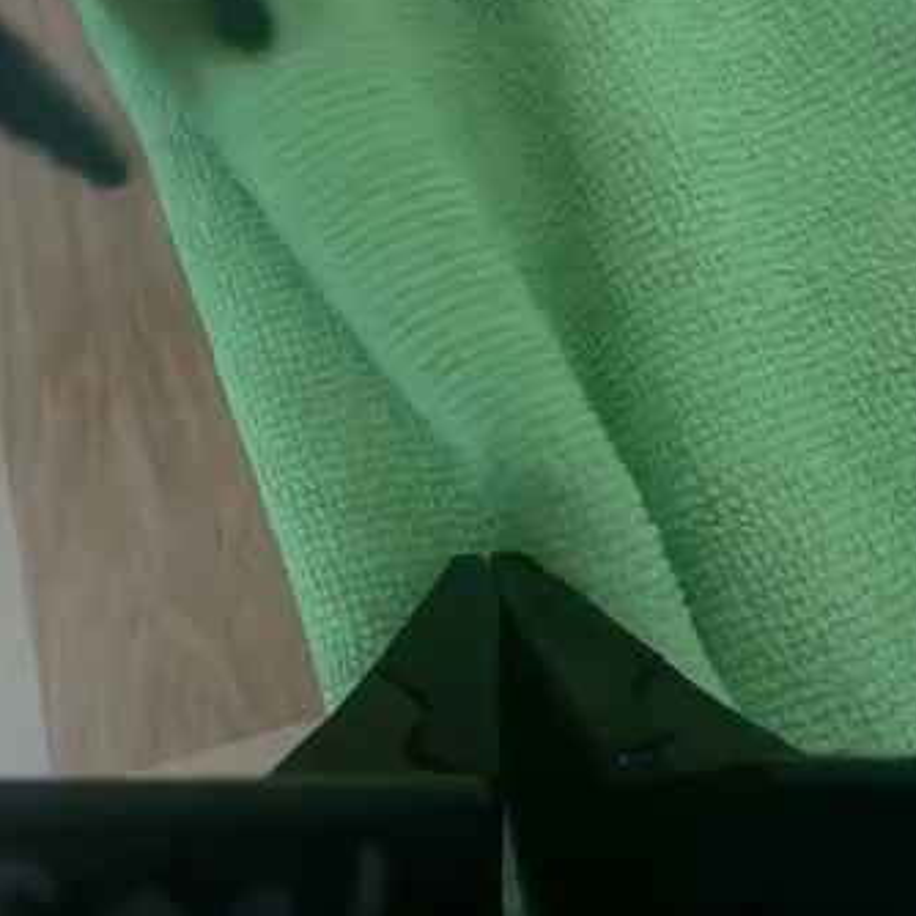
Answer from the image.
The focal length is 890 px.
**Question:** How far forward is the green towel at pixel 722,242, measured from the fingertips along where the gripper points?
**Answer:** 26mm

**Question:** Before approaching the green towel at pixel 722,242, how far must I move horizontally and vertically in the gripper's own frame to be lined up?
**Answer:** 35mm right, 38mm up

